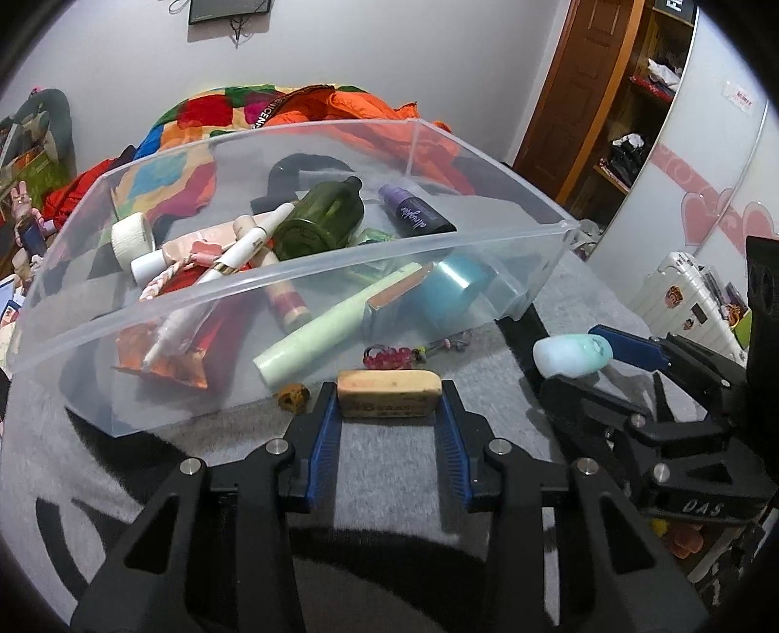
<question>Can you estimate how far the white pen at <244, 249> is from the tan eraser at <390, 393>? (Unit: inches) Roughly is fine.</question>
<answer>roughly 4 inches</answer>
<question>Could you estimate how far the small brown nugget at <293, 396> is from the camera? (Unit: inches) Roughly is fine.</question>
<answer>It's 5 inches away.</answer>
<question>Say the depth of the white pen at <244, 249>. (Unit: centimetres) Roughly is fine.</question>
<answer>That's 13 centimetres.</answer>
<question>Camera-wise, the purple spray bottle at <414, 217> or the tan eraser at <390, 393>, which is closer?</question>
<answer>Pretty sure it's the tan eraser.</answer>
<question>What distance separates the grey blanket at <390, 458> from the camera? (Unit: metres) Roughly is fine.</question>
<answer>0.11 metres.</answer>
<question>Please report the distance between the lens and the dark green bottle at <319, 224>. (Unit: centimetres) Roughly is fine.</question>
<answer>Somewhere near 15 centimetres.</answer>
